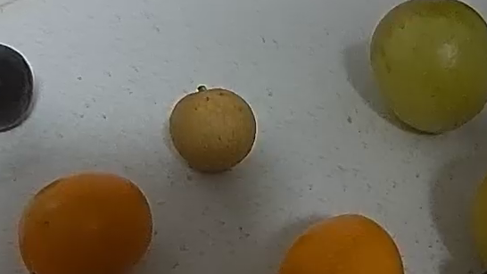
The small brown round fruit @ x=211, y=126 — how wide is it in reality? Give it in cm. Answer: around 2.5 cm
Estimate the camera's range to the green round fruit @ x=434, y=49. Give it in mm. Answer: around 161 mm
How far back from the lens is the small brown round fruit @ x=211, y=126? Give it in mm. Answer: around 158 mm
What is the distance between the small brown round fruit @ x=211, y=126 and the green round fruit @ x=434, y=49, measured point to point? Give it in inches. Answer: around 3.1 in
